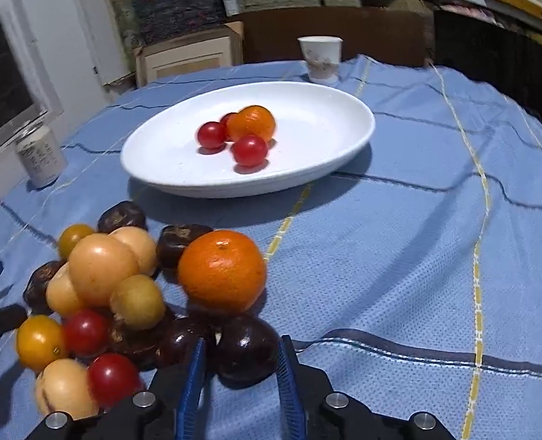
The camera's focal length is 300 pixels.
Prompt: Work out whether the dark round fruit at pixel (246, 349) or the orange at pixel (223, 270) is the more distant one.
Response: the orange

Prompt: Work out whether the point at (1, 364) or the point at (421, 140) is the more distant one.
Response: the point at (421, 140)

Prompt: Work out whether the point at (254, 32) or the point at (122, 230) is the more distant one.
Response: the point at (254, 32)

Prompt: Work out whether the point at (279, 155) or the point at (114, 356) is the more distant one.
Response: the point at (279, 155)

